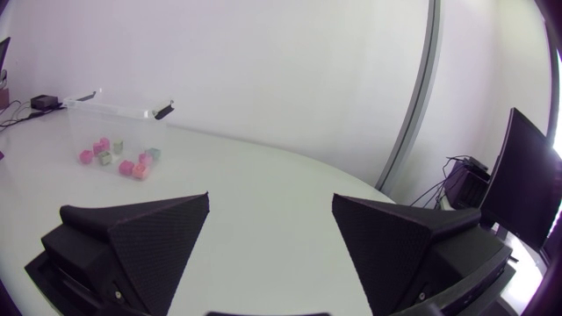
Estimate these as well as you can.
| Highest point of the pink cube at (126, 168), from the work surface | 4.0 cm. |
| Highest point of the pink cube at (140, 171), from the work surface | 3.2 cm. |
